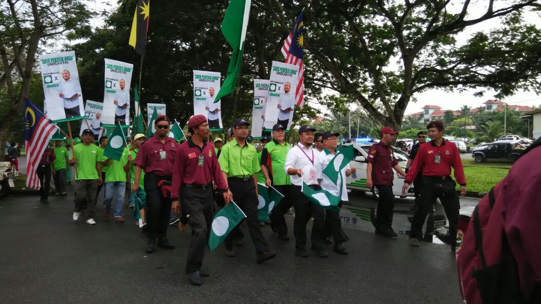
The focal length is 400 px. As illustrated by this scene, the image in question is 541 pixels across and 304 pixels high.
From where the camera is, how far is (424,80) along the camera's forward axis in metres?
15.3

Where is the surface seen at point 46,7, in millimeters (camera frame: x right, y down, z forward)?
(-7742, -4993, 13891)

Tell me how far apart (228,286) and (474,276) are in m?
3.15

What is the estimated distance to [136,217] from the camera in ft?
23.9

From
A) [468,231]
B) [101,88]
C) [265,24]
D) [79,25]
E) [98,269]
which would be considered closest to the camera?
[468,231]

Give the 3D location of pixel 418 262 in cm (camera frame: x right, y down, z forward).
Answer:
(188, 140, 511)

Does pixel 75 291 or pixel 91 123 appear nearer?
pixel 75 291

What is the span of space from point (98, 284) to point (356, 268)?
292 cm

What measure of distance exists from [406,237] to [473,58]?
9.94 metres

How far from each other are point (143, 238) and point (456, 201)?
4.76m

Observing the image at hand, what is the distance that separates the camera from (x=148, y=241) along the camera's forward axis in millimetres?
5660

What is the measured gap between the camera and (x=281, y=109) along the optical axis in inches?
351

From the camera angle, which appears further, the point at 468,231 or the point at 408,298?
the point at 408,298

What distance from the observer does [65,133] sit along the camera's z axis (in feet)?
27.1

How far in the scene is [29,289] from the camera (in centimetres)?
409

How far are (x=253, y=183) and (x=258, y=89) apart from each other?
18.1 feet

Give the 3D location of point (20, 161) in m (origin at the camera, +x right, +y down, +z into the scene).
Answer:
(-21.28, 0.81, 34.25)

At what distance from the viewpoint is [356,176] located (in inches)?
466

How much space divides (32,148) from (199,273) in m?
5.94

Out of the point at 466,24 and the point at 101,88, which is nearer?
the point at 466,24

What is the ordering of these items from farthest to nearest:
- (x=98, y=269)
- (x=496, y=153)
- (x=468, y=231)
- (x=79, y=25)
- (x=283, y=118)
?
(x=496, y=153), (x=79, y=25), (x=283, y=118), (x=98, y=269), (x=468, y=231)

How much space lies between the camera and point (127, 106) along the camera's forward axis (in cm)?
932

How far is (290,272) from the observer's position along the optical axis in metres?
4.69
